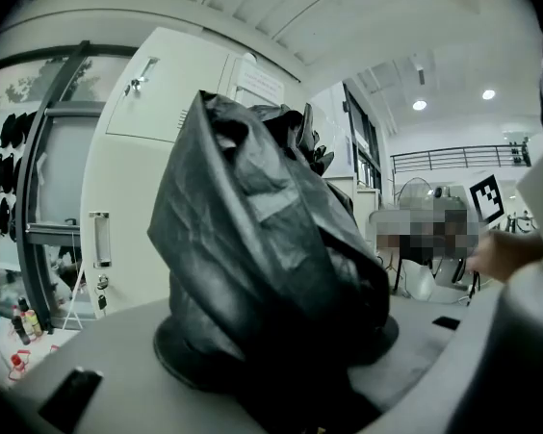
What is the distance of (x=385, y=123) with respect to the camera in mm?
3880

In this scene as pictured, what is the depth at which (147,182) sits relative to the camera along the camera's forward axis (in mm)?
254

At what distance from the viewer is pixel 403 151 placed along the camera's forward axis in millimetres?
3970

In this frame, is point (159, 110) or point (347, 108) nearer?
point (159, 110)

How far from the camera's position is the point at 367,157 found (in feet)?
9.958

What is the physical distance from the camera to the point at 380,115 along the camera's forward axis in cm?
358.3

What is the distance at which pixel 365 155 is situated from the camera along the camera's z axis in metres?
2.941

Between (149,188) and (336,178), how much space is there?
508mm

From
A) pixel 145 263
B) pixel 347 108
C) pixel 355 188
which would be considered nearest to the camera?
pixel 145 263

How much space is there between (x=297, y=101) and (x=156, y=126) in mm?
1431

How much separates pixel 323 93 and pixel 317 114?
57.31 inches

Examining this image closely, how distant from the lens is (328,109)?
1567 millimetres

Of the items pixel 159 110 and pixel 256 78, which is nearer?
pixel 159 110

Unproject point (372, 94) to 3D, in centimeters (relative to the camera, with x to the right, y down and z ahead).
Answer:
(288.3, -355.2, 288.3)

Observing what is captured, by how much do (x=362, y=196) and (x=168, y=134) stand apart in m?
0.776

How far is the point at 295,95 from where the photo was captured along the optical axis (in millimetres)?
1196

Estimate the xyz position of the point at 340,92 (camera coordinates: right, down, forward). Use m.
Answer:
(1.144, -2.104, 1.840)

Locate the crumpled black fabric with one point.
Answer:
[258, 265]
